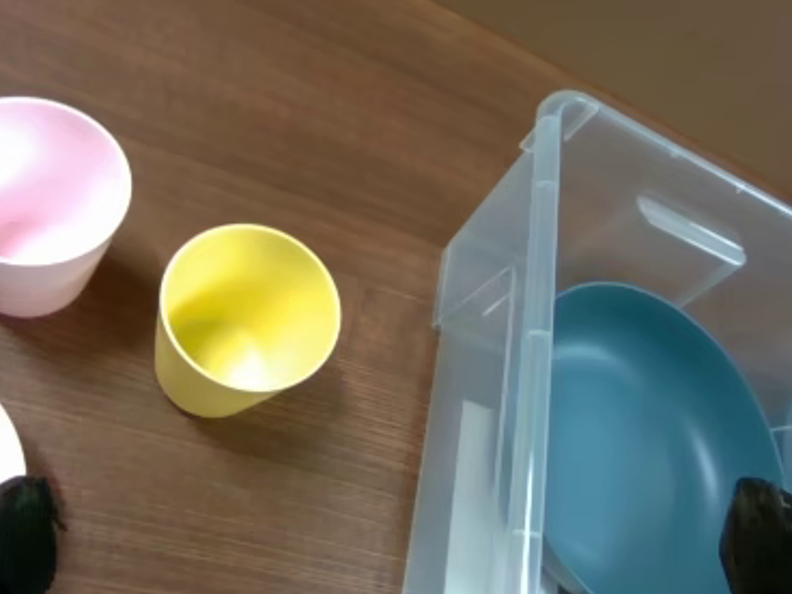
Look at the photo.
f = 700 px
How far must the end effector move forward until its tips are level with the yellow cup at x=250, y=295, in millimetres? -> The yellow cup at x=250, y=295: 234 mm.
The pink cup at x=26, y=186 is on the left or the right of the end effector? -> Looks like left.
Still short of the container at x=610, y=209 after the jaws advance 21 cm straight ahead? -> Yes.
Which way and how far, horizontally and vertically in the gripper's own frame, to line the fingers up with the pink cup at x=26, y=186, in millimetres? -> The in-plane displacement from the gripper axis to the pink cup at x=26, y=186 amounts to 172 mm left and 38 mm down.
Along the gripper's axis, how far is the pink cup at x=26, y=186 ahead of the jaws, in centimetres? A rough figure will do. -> Something like 24 cm.
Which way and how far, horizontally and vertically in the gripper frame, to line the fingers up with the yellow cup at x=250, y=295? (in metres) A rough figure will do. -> Move the gripper 0.07 m left and 0.09 m down.
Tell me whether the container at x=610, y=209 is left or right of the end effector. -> Right, as far as I can tell.
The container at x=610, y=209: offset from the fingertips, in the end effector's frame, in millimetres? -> Measured from the fingertips in gripper coordinates, the container at x=610, y=209 lies 128 mm right, 80 mm down and 317 mm forward.
